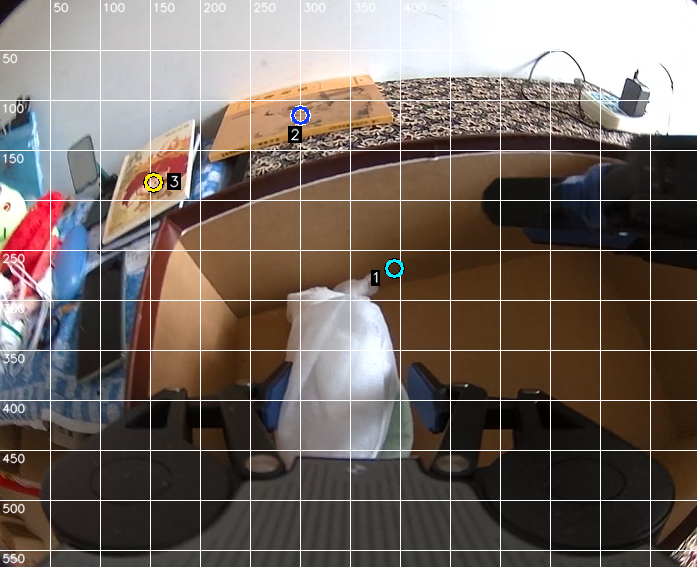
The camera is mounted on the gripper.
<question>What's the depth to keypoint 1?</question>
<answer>Looking through the camera, keypoint 1 is about 22.3 cm away.</answer>
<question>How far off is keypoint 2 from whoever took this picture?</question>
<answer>Seen from the camera, keypoint 2 lies at a depth of 40.3 cm.</answer>
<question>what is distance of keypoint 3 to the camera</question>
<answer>The camera sees keypoint 3 at a depth of 35.0 cm.</answer>
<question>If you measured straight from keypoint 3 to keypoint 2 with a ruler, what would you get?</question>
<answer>From keypoint 3 to keypoint 2 it is 22.3 cm.</answer>
